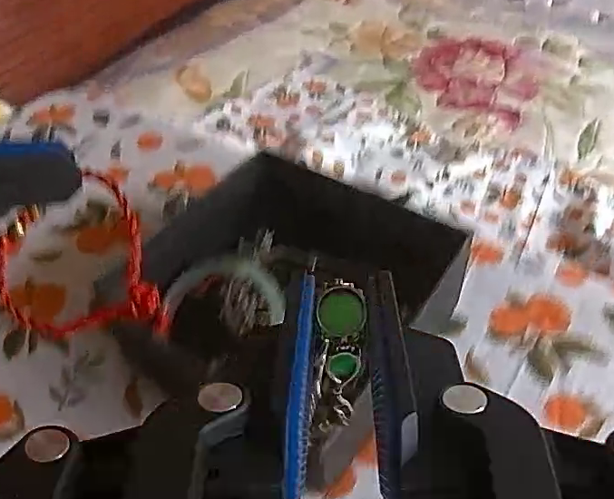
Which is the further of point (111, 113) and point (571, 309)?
point (111, 113)

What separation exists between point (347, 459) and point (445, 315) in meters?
0.090

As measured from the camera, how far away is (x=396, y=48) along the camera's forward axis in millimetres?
1094

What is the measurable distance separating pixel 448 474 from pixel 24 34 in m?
1.065

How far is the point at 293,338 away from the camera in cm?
10.1

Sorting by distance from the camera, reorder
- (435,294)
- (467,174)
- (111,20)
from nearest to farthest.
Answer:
(435,294) < (467,174) < (111,20)

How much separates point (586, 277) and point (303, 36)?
0.933 metres

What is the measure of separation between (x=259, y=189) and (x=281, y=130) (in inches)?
23.85

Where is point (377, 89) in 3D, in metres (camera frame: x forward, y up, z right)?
(0.981, 0.289, 0.128)

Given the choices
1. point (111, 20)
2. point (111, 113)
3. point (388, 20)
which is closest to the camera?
point (111, 113)

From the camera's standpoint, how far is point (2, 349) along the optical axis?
279 millimetres

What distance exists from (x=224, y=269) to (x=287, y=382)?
18.9 cm

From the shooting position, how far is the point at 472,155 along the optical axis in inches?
31.40

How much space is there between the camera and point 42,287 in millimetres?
312

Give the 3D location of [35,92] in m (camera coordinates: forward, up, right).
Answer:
(0.967, 0.283, -0.534)

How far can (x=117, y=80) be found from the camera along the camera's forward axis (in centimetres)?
88.4

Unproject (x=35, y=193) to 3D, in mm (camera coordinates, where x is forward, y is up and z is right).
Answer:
(176, 16, -93)

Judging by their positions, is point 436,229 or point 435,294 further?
point 436,229

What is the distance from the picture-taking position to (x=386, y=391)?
3.46 inches

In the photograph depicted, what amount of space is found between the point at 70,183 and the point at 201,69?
81.4 cm

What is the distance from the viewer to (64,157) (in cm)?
18.2

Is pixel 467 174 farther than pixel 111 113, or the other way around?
pixel 467 174

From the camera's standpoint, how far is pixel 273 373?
93 millimetres
